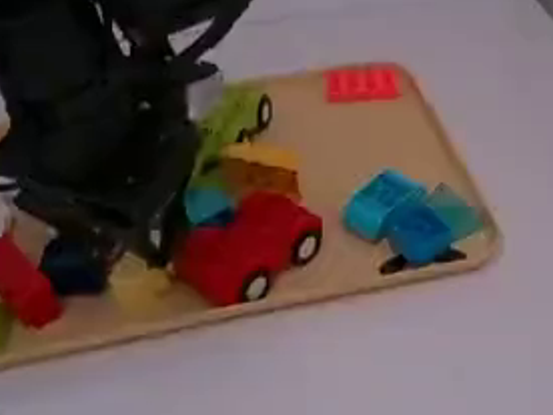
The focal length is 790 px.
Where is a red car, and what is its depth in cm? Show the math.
Pixel: (247, 247)
Opposite edges: (193, 286), (309, 211)
Apparent size = √((309 − 193)² + (286 − 211)²) = 138 px
Physical size ≈ 9.3 cm
Depth = focal length × physical size ÷ apparent size = 790 × 9.3 ÷ 138 = 53.2 cm
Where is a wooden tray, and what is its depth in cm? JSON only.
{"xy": [353, 145], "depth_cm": 65.2}
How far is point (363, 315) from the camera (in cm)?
51.3
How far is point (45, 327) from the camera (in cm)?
50.2
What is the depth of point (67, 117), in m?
0.382
